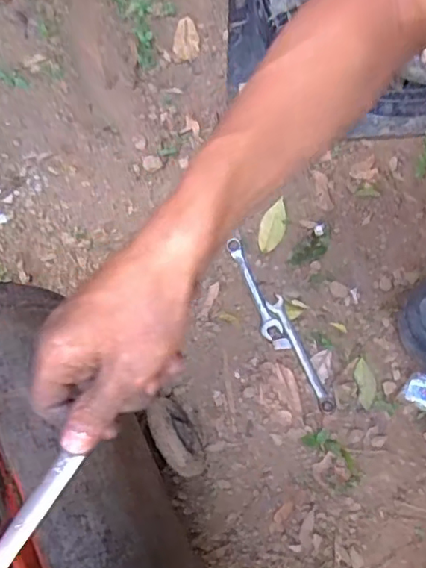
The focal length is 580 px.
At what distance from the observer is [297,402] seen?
2.172 ft

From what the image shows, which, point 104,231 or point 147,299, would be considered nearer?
point 147,299

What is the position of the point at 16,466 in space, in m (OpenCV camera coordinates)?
(-0.132, 0.125, 0.396)

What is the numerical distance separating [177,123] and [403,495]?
0.589 meters

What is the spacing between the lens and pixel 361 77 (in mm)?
376

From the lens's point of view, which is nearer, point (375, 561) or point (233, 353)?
point (375, 561)

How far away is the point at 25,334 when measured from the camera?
0.465m

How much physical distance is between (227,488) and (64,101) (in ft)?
1.935

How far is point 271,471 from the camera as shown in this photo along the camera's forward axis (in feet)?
2.075

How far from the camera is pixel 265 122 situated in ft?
1.139

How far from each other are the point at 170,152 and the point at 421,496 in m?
0.555

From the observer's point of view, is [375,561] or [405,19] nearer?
[405,19]

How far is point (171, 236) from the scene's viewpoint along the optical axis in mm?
312

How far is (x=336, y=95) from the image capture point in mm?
372

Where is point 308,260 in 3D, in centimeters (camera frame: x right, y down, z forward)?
(12.3, -2.7, 74.3)

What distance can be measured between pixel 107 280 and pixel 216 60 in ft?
2.254

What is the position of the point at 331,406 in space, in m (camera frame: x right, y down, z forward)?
(0.139, 0.144, 0.654)

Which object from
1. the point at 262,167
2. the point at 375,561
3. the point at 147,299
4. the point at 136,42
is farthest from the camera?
the point at 136,42

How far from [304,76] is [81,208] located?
0.533 m

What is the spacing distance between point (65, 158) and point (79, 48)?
179mm

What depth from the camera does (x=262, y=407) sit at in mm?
670

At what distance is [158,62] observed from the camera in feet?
2.952

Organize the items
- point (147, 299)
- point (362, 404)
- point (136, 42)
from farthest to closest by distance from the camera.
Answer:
1. point (136, 42)
2. point (362, 404)
3. point (147, 299)
